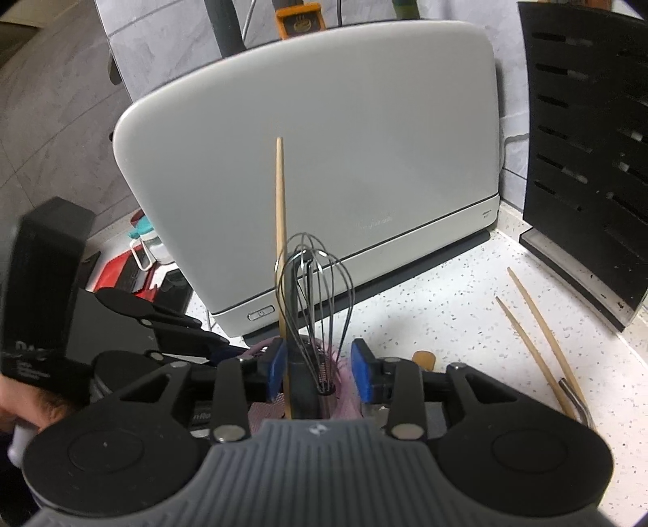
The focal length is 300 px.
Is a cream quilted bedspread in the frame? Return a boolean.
false

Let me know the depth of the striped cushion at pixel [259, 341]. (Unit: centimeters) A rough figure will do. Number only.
no striped cushion in view

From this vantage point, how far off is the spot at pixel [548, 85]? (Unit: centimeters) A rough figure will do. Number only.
16

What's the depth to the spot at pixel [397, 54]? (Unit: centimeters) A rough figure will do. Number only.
20

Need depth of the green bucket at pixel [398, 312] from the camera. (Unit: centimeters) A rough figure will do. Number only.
not in view

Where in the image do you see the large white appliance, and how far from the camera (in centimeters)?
[324, 162], 24 centimeters

